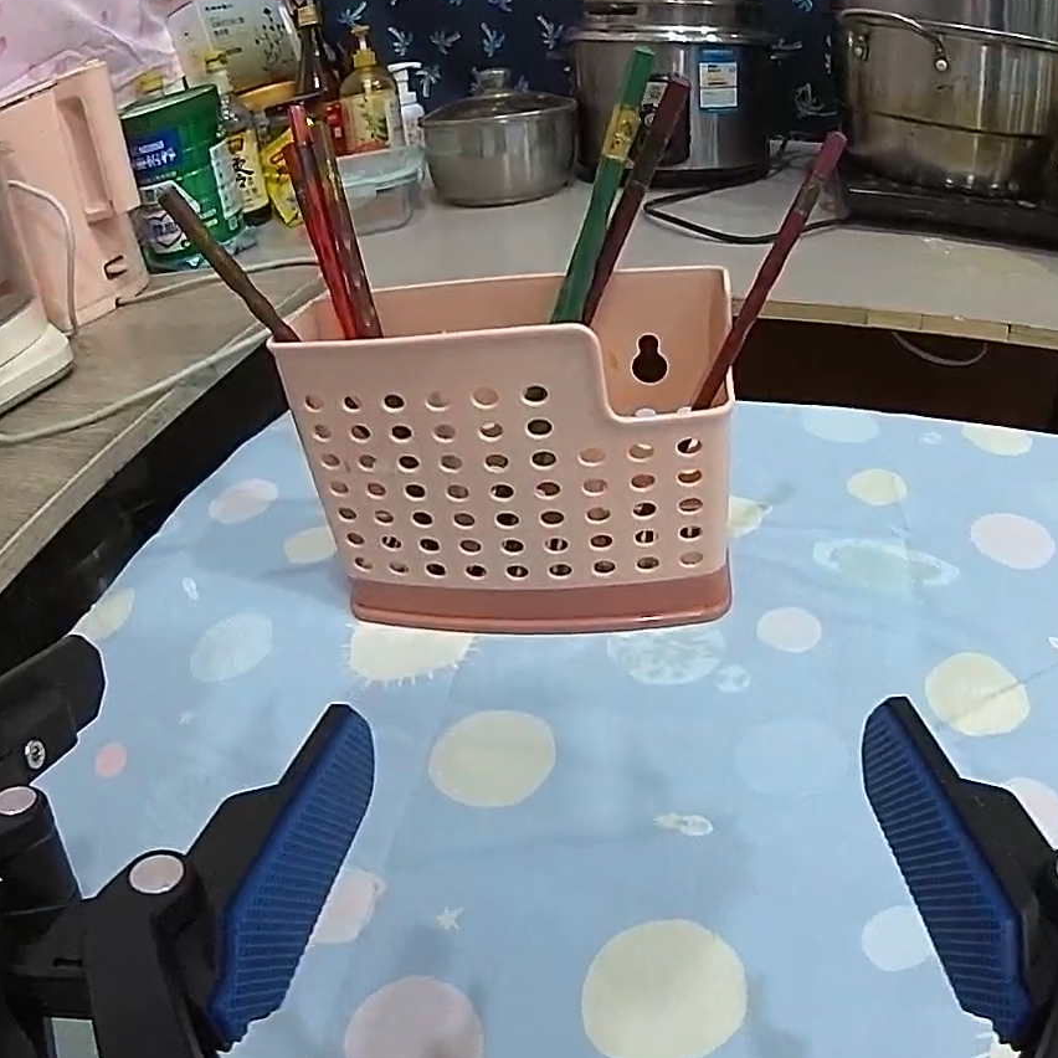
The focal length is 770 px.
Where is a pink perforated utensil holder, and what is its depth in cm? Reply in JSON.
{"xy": [499, 482], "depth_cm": 30.9}
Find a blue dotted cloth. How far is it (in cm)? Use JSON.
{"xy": [623, 1015], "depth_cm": 21.0}
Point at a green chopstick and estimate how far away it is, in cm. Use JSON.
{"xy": [623, 123], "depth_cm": 22.5}
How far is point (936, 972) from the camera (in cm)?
20.8
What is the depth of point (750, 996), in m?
0.212
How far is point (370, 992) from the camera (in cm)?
21.7
